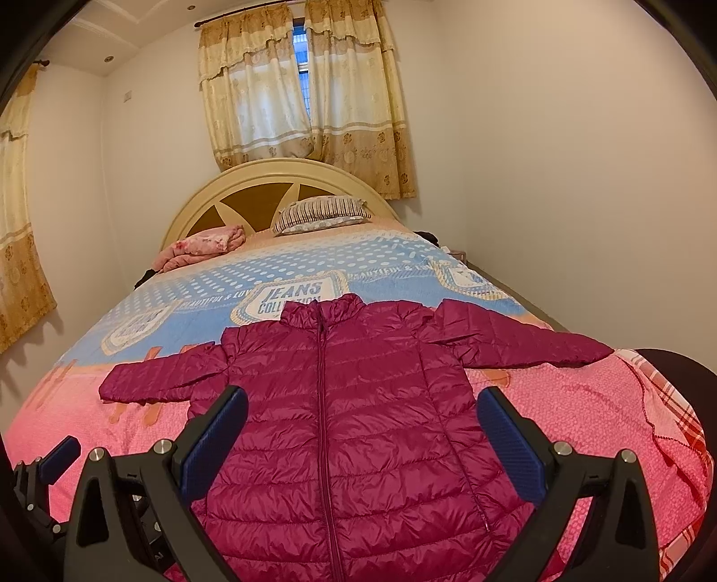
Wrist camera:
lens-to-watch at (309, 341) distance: watch not visible
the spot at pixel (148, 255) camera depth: 1.77 meters
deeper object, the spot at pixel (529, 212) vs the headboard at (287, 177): the headboard at (287, 177)
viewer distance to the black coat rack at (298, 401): not in view
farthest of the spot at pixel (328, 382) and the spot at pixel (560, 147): the spot at pixel (560, 147)
